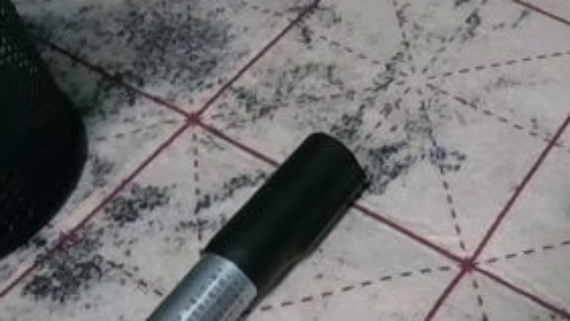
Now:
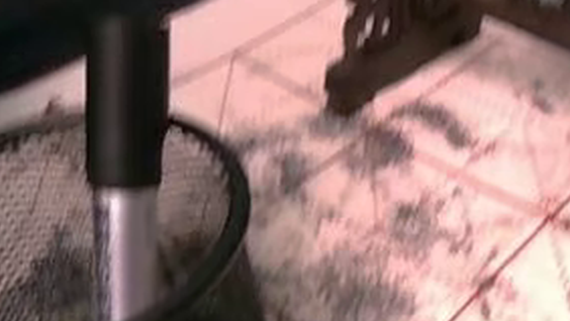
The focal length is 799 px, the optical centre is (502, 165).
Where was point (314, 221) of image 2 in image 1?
out of view
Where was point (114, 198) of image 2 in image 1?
out of view
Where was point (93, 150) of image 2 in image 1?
out of view
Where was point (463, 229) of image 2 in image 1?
out of view
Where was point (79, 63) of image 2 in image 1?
out of view
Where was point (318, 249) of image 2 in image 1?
out of view
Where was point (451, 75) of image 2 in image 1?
out of view
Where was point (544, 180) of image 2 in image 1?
out of view
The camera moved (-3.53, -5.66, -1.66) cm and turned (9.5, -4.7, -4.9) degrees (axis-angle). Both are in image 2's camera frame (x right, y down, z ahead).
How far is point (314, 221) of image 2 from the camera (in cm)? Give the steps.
Match in image 1: out of view, so can't triangulate
Depth by eye ≈ 32.7 cm
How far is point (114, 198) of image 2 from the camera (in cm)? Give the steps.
Match in image 1: out of view, so can't triangulate
Depth by eye ≈ 20.8 cm
